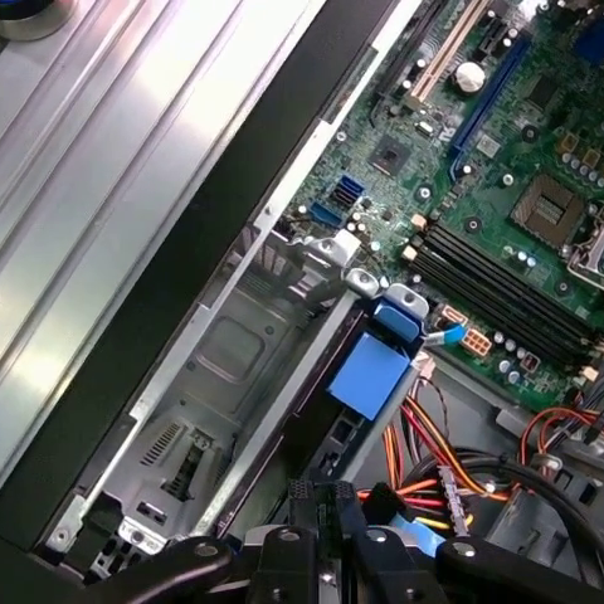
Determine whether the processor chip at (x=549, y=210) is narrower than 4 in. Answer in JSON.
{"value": true}

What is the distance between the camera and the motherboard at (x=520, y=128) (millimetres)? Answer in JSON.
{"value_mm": 341}

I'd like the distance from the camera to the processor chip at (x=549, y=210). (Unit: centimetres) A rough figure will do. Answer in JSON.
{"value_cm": 34}

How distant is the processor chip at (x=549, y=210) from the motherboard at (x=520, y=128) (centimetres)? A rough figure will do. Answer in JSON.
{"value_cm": 6}

